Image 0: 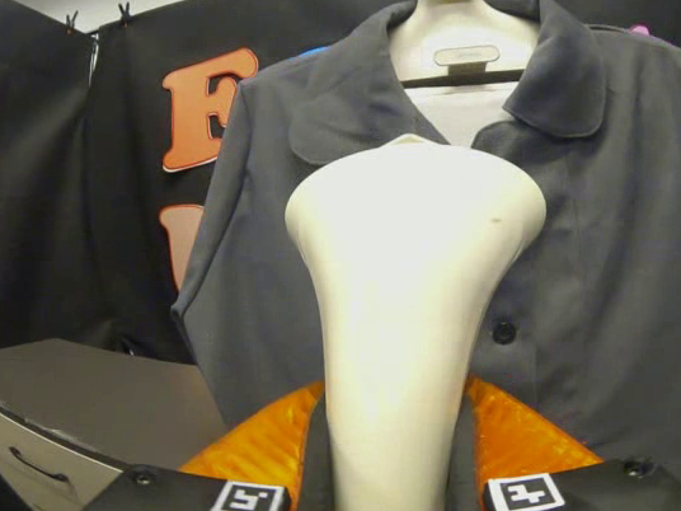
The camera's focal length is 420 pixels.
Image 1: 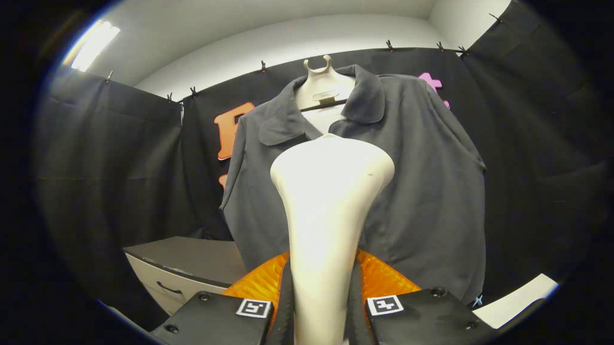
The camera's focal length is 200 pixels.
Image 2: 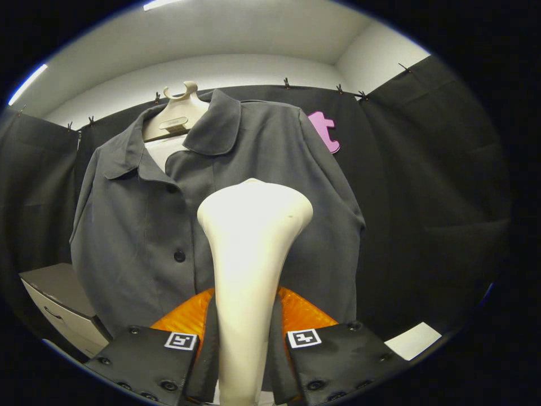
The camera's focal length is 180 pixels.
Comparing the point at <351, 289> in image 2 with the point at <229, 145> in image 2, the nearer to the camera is the point at <351, 289> in image 2.
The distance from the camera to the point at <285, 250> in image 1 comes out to 11 inches.
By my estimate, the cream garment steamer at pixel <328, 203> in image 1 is 5 inches from the camera.
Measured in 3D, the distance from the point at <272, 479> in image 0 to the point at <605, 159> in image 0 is 11 inches.
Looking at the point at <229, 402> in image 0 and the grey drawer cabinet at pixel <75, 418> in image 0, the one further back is the grey drawer cabinet at pixel <75, 418> in image 0.
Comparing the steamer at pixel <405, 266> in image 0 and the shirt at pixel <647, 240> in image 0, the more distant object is the shirt.
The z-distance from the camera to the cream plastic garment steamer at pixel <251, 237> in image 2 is 4 inches.
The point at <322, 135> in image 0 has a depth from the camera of 11 inches.
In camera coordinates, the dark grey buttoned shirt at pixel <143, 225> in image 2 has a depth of 8 inches.
